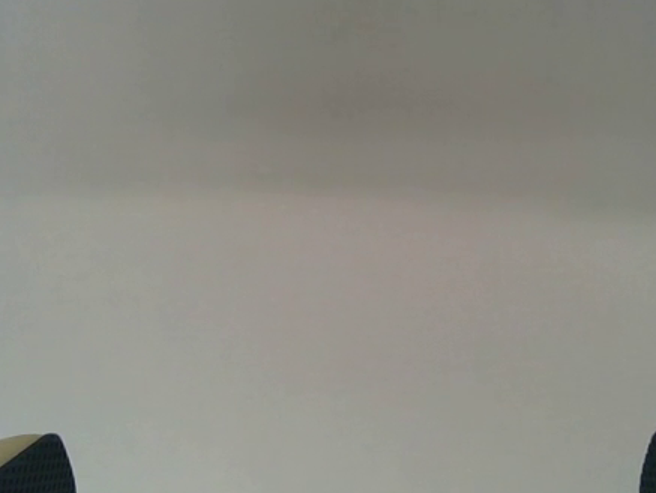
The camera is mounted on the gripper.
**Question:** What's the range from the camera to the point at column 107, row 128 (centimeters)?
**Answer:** 14.9 cm.

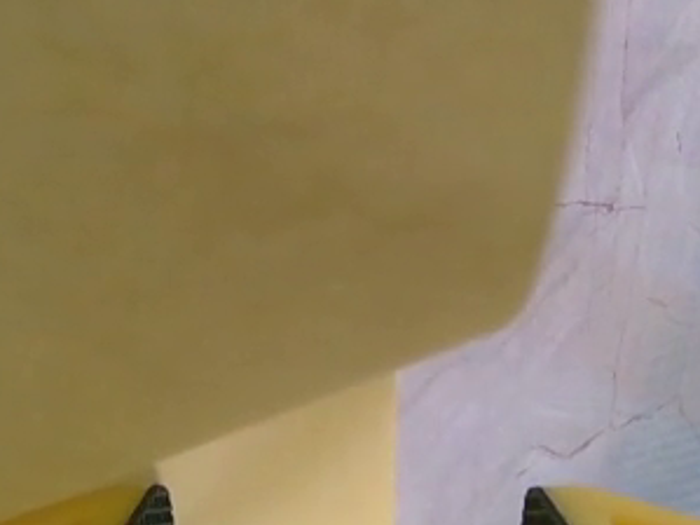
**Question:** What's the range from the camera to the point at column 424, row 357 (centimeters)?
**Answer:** 12.6 cm.

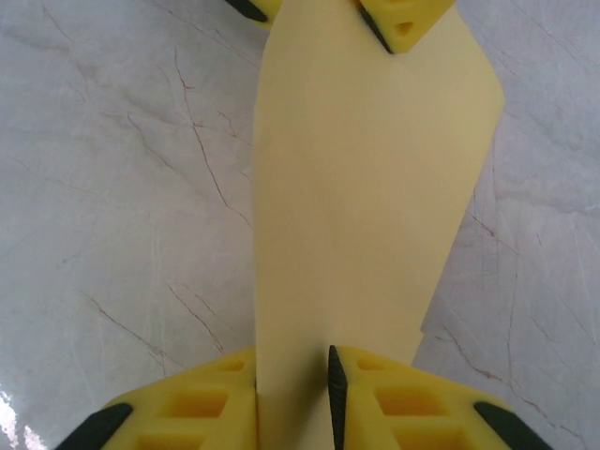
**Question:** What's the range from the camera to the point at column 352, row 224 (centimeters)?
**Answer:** 11.3 cm.

